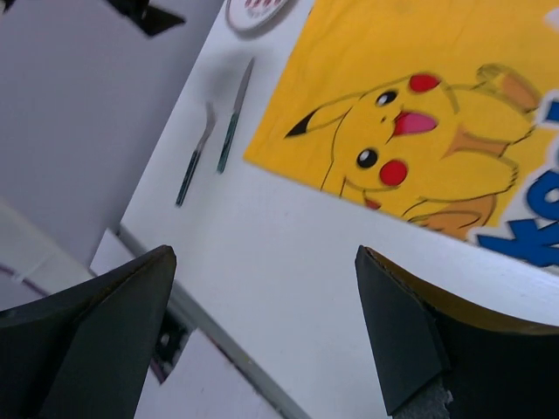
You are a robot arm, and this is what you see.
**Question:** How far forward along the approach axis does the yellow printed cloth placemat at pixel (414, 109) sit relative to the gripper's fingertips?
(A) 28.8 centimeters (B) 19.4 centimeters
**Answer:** (A) 28.8 centimeters

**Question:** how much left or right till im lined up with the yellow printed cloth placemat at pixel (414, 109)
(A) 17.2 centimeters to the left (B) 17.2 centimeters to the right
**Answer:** (B) 17.2 centimeters to the right

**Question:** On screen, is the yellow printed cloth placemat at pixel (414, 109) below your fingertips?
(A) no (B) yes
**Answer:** (A) no

